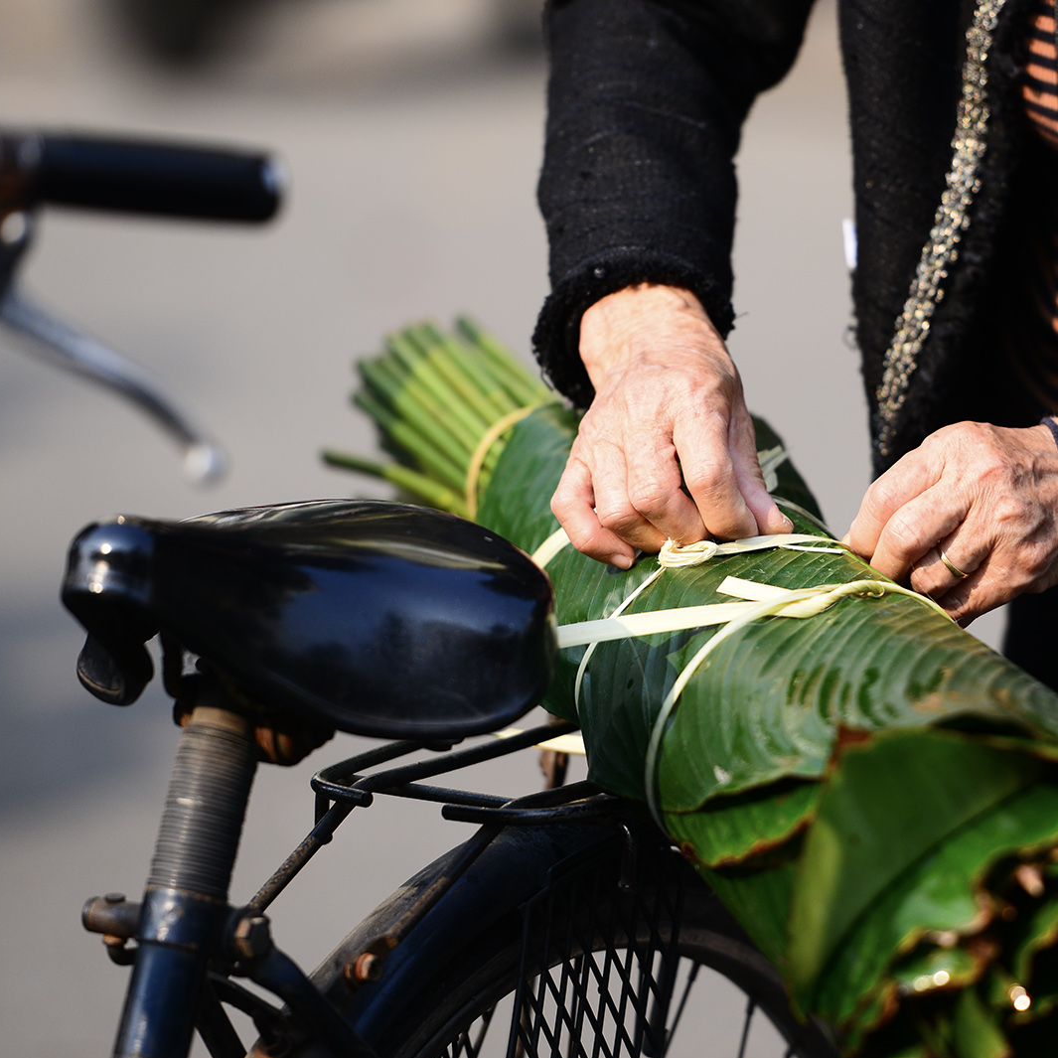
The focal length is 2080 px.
Input: Say the depth of the pale yellow binding strip near column 752, row 613. Report lengths in cm. A rough figure will do. Write numbers in words.
Output: One hundred nine centimetres
Input: How far is the pale yellow binding strip near column 752, row 613 away from the seat post spring near column 205, row 806? Report lengths in cm. A rough figure will do. Write numbers in words.
Output: Twenty-nine centimetres
Input: how far away is the bundle of green stem near column 855, row 774 from the camera in this shot
Report lengths in cm. A rough figure will do. Write numbers in words.
Output: Eighty-seven centimetres
Input: The seat post spring near column 205, row 806 — depth? Report lengths in cm. A rough figure will do. Write numbers in words.
Output: Ninety-six centimetres
Input: Give me the direct distance from the bicycle saddle near column 324, row 613 to the bundle of green stem near column 855, row 774. Report lengths in cm. A rough figure will do. Write numbers in words.
Output: Twenty-seven centimetres
Input: how much further back is the point at column 951, row 310 compared to the point at column 870, row 849
Report lengths in cm. A rough figure will do. Write numbers in words.
Output: Fifty-seven centimetres
Input: Judging from the image, how far is the point at column 635, row 545 from the point at column 742, row 642? Report lengths in cm. A rough figure will do. Write numbers in words.
Output: Eighteen centimetres
Input: In this image, is the bicycle saddle near column 324, row 613 over 50 centimetres away from the camera?
Output: Yes
